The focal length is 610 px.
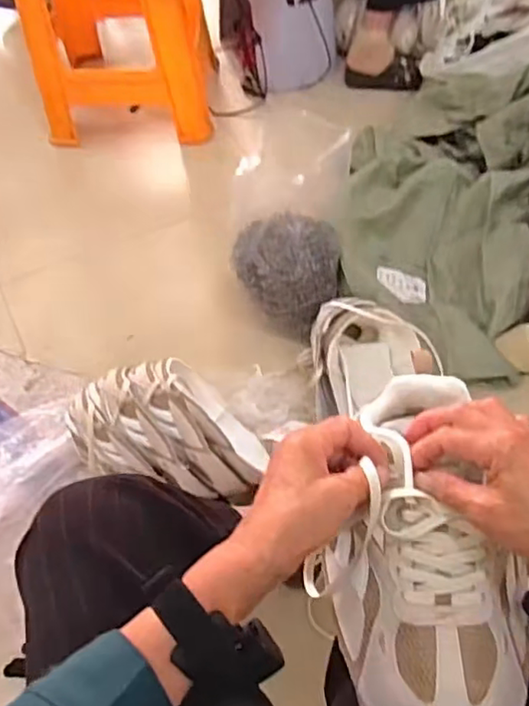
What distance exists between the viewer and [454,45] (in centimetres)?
149.0

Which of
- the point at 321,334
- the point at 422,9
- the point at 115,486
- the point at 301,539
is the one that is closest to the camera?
the point at 301,539

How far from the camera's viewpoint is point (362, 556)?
0.418 meters

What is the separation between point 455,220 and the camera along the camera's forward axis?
1.216 meters

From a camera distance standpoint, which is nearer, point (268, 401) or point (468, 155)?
point (268, 401)

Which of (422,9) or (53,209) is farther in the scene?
(422,9)

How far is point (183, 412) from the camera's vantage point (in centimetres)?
87.5

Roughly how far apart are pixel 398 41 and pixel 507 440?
60.21 inches

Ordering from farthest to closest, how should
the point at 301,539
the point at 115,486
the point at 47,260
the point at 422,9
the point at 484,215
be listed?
the point at 422,9
the point at 47,260
the point at 484,215
the point at 115,486
the point at 301,539

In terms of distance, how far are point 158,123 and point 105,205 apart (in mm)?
319

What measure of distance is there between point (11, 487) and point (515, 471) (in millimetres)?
773

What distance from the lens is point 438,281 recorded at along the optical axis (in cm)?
117.6

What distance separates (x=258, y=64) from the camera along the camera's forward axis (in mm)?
1619

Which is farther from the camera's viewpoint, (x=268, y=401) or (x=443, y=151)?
(x=443, y=151)

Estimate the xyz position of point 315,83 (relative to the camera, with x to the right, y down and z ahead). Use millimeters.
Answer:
(137, -687, 1669)

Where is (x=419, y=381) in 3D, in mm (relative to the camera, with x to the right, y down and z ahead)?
(122, 23, 471)

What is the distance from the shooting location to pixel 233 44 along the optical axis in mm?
1741

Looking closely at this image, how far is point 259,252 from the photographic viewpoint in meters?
1.053

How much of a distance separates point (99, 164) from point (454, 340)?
95.3 cm

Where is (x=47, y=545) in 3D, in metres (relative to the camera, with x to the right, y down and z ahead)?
(-0.172, 0.154, 0.490)

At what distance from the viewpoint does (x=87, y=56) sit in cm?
175.7

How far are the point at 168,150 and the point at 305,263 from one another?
0.650 meters

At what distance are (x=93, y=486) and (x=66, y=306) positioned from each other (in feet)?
2.586
